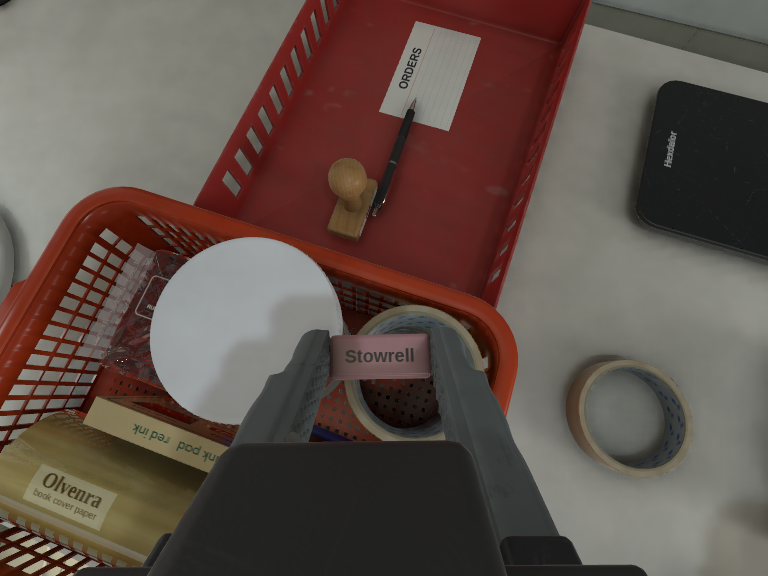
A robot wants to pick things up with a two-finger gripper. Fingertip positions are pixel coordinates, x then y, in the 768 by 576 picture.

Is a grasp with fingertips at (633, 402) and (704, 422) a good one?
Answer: Yes

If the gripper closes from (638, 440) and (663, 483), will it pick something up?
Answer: Yes

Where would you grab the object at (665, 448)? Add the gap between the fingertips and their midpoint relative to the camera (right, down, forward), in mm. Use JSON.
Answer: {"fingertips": [[623, 446], [626, 488]], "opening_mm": 31, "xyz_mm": [195, 145, 315]}

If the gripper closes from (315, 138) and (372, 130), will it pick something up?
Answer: No

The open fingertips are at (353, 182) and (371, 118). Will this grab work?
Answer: No

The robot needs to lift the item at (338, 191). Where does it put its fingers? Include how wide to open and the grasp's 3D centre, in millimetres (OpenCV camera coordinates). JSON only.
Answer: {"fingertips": [[320, 195], [379, 184]], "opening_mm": 51, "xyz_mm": [-29, -84, 333]}

